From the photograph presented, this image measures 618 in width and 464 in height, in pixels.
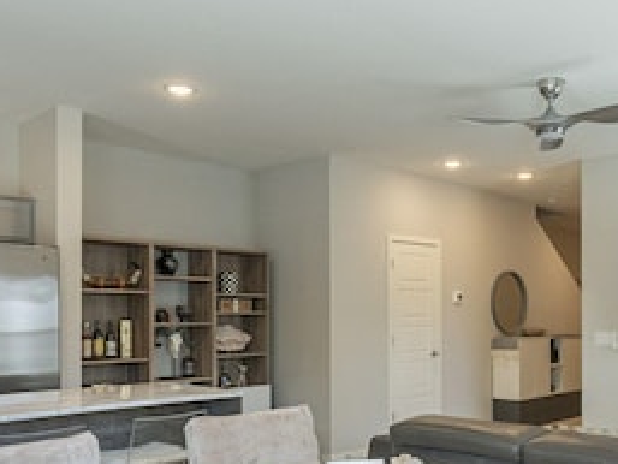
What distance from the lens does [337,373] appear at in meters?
6.19

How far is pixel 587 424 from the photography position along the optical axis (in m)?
6.09

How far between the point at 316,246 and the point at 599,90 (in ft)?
9.26

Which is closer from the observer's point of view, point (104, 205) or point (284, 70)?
point (284, 70)

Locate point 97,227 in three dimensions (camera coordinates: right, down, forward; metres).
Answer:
(-1.72, -0.01, 6.23)

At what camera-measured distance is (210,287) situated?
646 centimetres

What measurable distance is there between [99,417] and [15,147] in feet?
9.24

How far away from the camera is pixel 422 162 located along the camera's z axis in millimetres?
6655

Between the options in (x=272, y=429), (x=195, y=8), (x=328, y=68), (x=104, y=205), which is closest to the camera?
(x=272, y=429)

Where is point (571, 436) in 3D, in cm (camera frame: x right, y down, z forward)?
(114, 89, 299)

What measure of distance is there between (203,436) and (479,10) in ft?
7.74

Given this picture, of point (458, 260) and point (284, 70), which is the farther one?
point (458, 260)

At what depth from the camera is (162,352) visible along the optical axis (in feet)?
20.7

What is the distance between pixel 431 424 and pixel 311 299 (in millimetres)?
3109

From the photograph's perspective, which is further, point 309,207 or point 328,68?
point 309,207

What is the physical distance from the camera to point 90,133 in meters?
5.95

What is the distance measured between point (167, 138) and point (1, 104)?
1.24m

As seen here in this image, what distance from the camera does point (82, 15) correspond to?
3716 mm

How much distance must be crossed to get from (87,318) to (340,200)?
91.3 inches

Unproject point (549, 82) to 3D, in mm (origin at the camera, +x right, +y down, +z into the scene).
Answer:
(1429, -866, 4306)

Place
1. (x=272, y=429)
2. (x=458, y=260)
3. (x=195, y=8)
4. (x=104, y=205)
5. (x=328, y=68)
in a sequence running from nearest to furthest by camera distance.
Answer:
1. (x=272, y=429)
2. (x=195, y=8)
3. (x=328, y=68)
4. (x=104, y=205)
5. (x=458, y=260)

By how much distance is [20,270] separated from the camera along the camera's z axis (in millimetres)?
4848

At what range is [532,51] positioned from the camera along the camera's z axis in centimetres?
392
